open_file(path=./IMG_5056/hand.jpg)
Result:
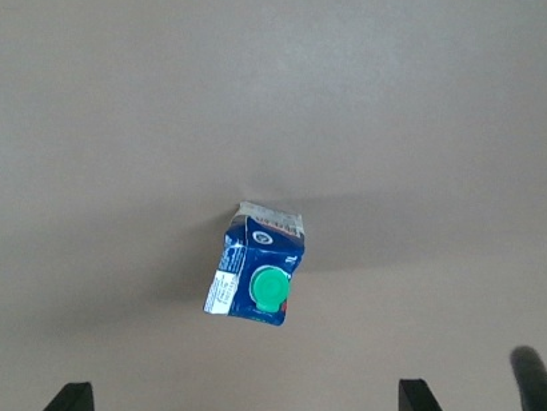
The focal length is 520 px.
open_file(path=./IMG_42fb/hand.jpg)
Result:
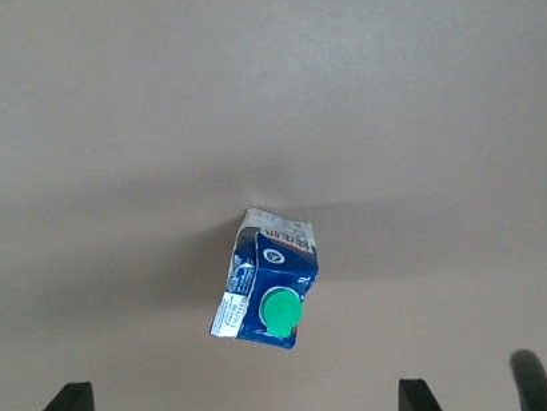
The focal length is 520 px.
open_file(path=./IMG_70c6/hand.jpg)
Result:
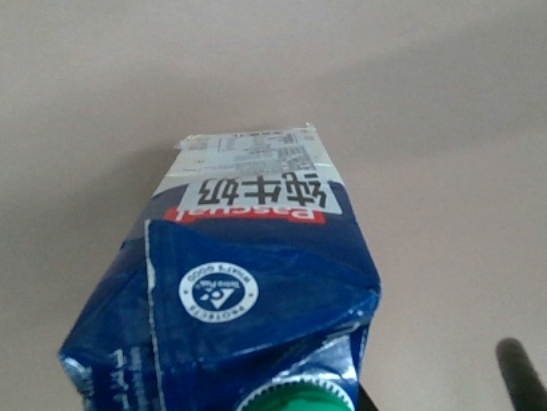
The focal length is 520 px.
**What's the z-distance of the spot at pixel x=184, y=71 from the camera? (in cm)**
38.5 cm

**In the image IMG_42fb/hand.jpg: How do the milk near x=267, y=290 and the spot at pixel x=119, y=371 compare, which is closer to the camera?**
The milk near x=267, y=290

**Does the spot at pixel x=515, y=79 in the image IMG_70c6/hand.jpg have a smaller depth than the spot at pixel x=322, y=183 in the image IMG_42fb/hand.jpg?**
Yes

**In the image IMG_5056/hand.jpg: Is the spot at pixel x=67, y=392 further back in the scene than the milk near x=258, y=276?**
No

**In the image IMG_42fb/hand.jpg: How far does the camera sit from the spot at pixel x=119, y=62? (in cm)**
55.5 cm

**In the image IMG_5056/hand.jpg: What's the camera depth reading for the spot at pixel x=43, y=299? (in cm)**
63.3 cm

